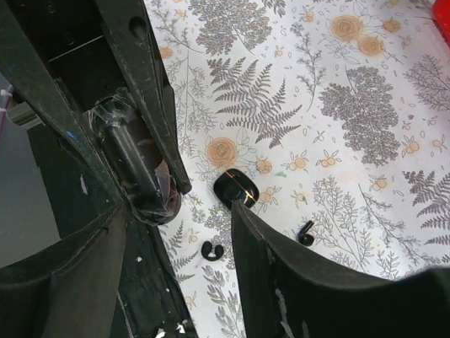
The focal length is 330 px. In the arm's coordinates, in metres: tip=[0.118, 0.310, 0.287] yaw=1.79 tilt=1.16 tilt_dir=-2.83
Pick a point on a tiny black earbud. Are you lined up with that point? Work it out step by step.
Tiny black earbud: at (208, 246)
Spot straight below the gripper: (180, 211)
Offset right in the picture ≈ -0.020 m (measured in the arm's xy plane; from this camera angle, the point appears right of the landing spot)
Offset up in the picture ≈ -0.003 m
Picture right, in the arm's axes = (cos(yaw), sin(yaw)) = (cos(1.79), sin(1.79)) = (-0.217, 0.976)
Picture up, in the arm's axes = (-sin(yaw), cos(yaw)) = (-0.976, -0.217)
Move = offset right × picture right + offset up × picture up = -0.020 × (-0.217, 0.976) + (-0.003) × (-0.976, -0.217) = (0.007, -0.019) m
Goal = tip + move = (0.118, 0.310) + (0.007, -0.019) = (0.125, 0.291) m
Length of the move = √(0.007² + (-0.019)²) = 0.02025 m
Lined up (within 0.02 m)? 0.02025 ≥ 0.02, so no
